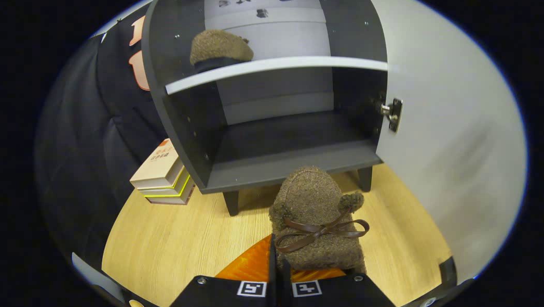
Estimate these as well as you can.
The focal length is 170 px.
The metal hinge @ <393, 113> and pixel <370, 145>: how much farther off is the second one? I need it in metres. Digits only.
0.105

How much farther than the orange ridged mat @ <249, 264> is the shoe cabinet @ <273, 129> from the camera? I need it in metres. Digits only.
0.353

Camera distance of pixel <262, 278>? I need it in metres. Digits only.
0.070

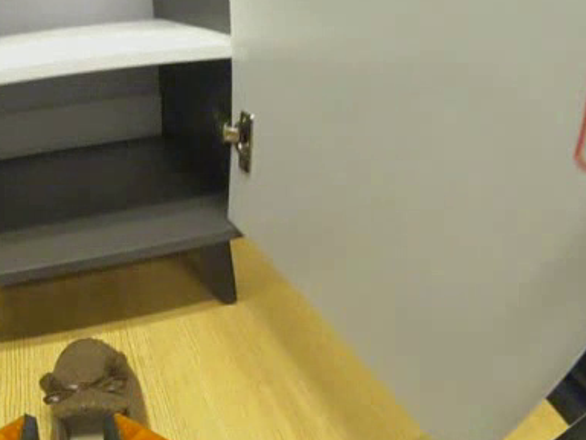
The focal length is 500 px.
Camera distance of the brown fuzzy shoe @ <90, 411>? I need it in metres. Digits only.
0.310

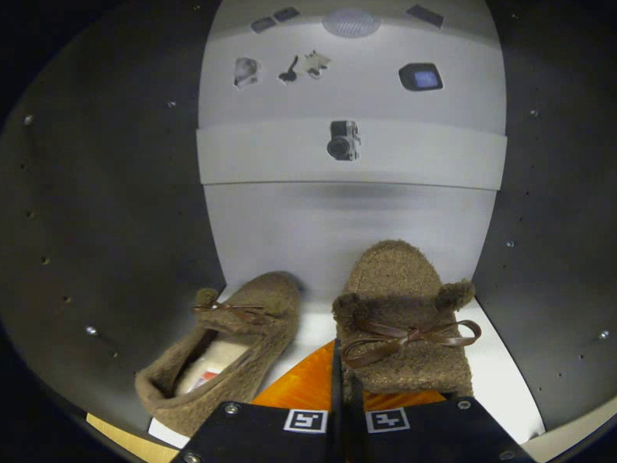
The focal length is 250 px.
Camera distance of pixel <307, 302>? I need it in metres. Digits only.
0.307

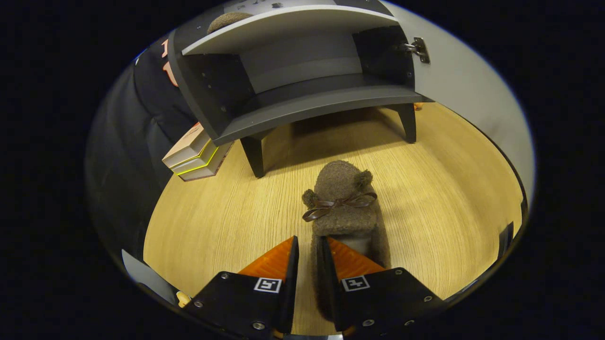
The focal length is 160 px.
Camera distance of the shoe cabinet @ <302, 101>? I need it in metres. Digits only.
0.215

